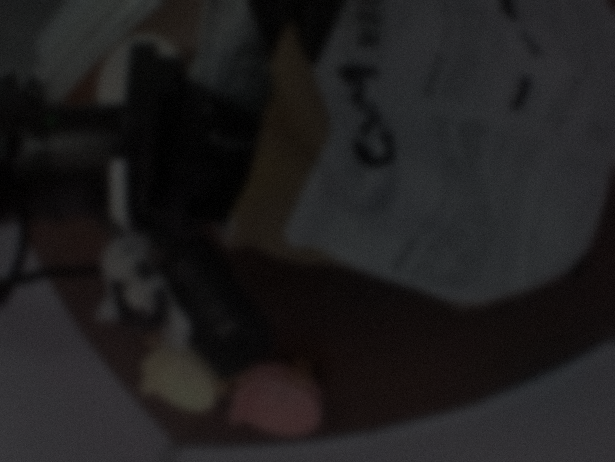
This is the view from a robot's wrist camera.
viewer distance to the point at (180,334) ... 0.099 meters
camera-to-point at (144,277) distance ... 0.096 meters
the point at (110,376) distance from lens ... 0.601 meters
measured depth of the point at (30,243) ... 0.490 meters
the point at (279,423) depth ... 0.433 meters
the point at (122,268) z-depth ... 0.094 meters
